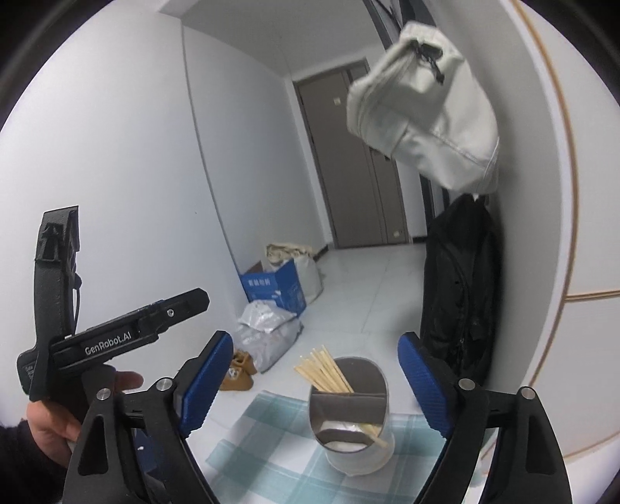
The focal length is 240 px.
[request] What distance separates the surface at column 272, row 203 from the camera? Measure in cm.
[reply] approx. 186.0 centimetres
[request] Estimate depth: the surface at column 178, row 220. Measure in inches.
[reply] approx. 42.8 inches
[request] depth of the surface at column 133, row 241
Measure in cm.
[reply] approx. 85.7 centimetres
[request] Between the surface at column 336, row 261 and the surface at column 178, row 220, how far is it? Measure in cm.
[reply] approx. 160.0 centimetres
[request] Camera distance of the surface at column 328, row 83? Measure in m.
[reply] approx. 1.933 metres
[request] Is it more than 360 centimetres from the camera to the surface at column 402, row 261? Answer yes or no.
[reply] no
